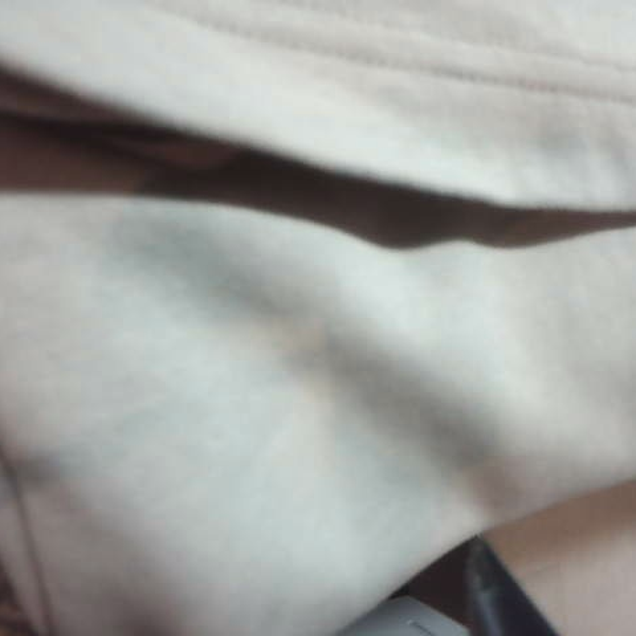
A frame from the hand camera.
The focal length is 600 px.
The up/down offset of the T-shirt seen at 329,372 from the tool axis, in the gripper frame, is 28 millimetres up.
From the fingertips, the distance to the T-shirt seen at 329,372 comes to 30 millimetres.
